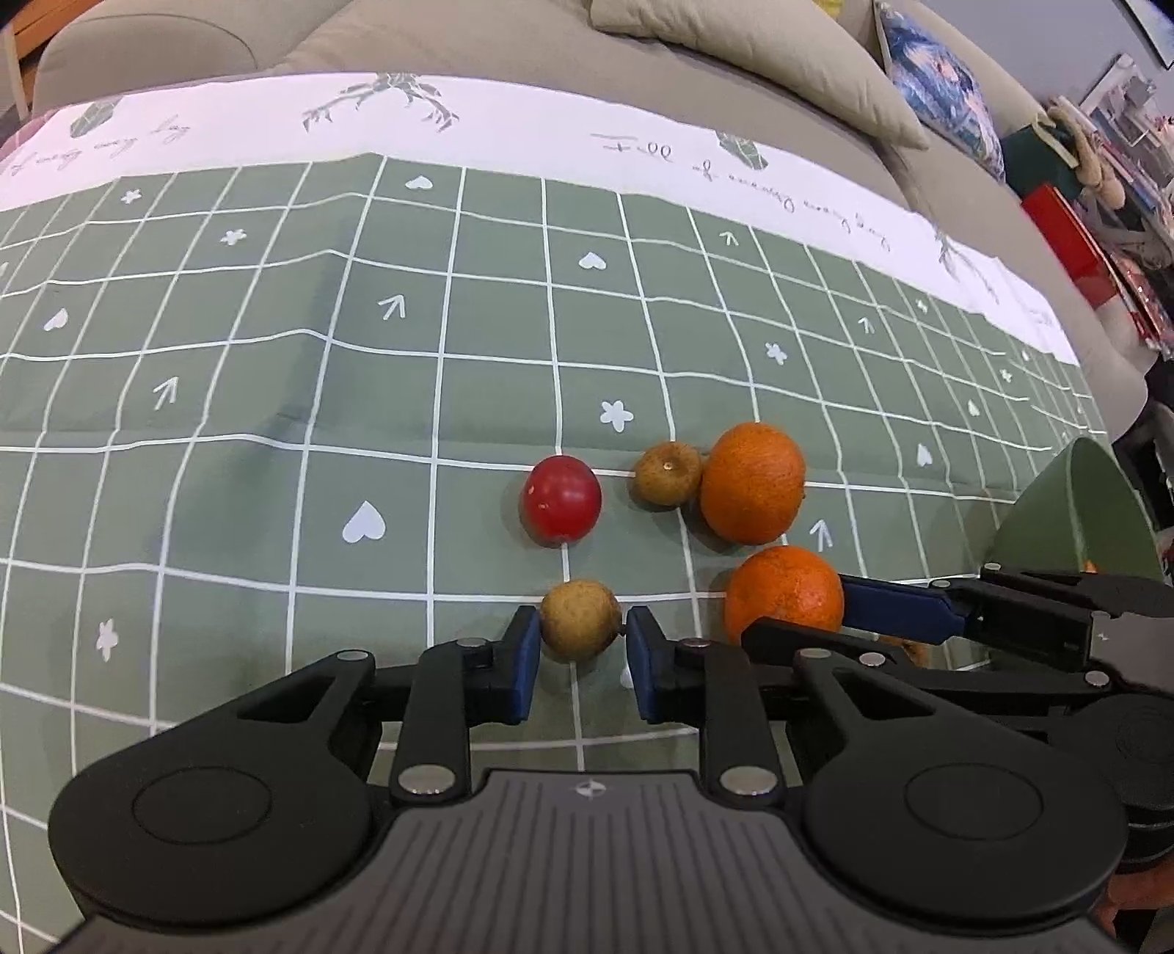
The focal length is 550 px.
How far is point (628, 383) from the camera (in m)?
0.230
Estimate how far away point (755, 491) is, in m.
0.182
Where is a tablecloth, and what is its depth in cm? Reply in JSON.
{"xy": [221, 456], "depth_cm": 16.1}
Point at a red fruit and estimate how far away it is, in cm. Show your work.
Position in the image: (562, 500)
Opposite edges: (541, 545), (579, 460)
Apparent span = sqrt((579 - 541)**2 + (545 - 460)**2) = 93 px
True span ~ 3.2 cm
Distance = focal length * true span / apparent span = 550 * 3.2 / 93 = 18.9 cm
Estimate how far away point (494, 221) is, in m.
0.255
